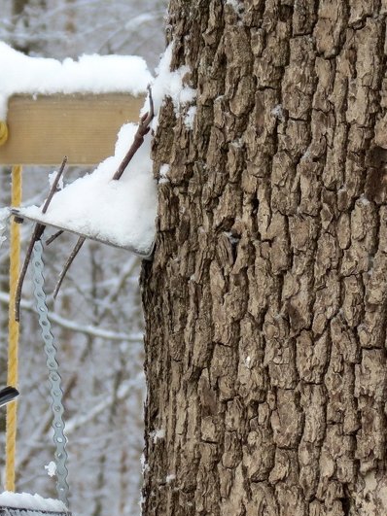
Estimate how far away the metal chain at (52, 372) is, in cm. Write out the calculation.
Edges: (37, 241), (65, 506)
True size ≈ 35.8 cm
Size in the image = √((65 - 37)² + (506 - 241)²) = 266 px
Focal length ≈ 5090 px
Depth = focal length × true size / size in the image = 5090 × 35.8 / 266 = 685.0 cm
